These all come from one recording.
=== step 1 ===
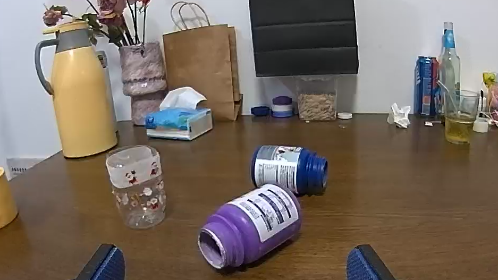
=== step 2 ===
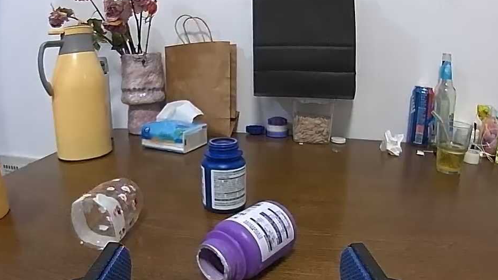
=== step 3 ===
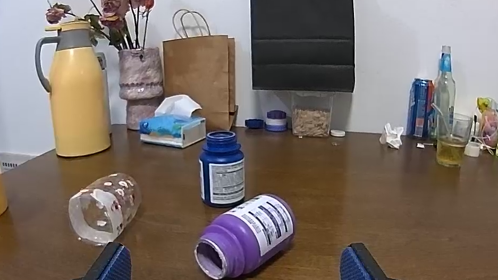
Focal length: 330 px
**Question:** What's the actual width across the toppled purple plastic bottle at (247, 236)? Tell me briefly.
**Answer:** In reality, the toppled purple plastic bottle at (247, 236) is 0.062 m wide.

